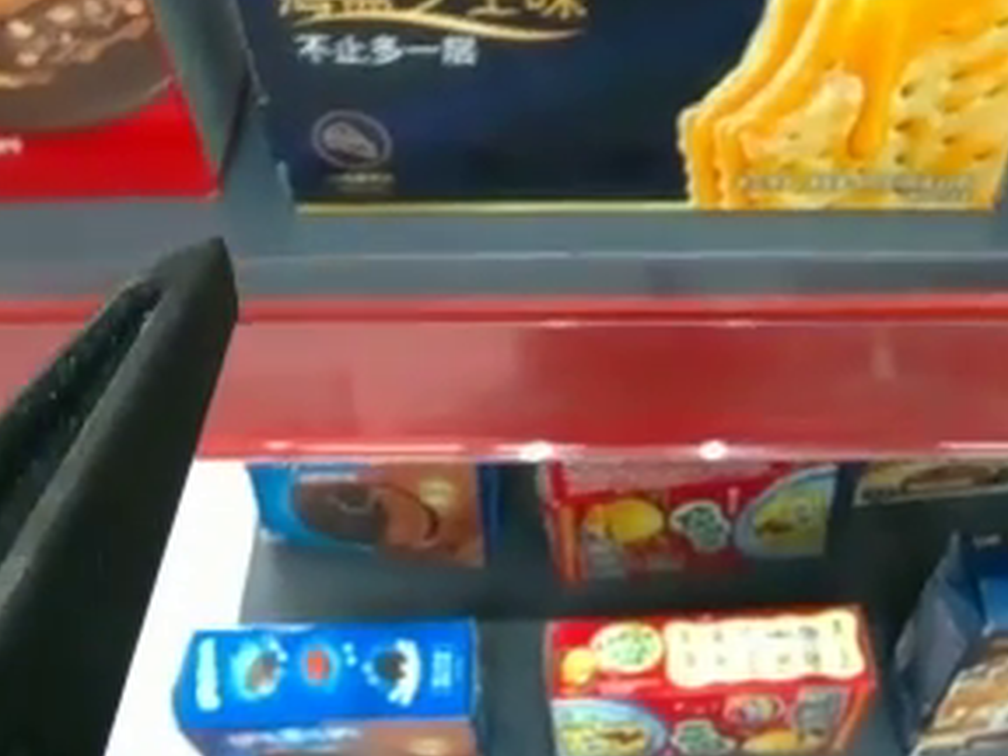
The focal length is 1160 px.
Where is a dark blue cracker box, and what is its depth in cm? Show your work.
Position in the image: (320, 705)
Edges: (176, 710), (477, 700)
Size in pixels = sqrt((477 - 176)**2 + (710 - 700)**2) = 301 px
Actual size ~ 11.9 cm
Distance = focal length * actual size / size in pixels = 1160 * 11.9 / 301 = 45.9 cm
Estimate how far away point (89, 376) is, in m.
0.10
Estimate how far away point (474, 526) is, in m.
0.52
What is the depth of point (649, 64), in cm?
18.2
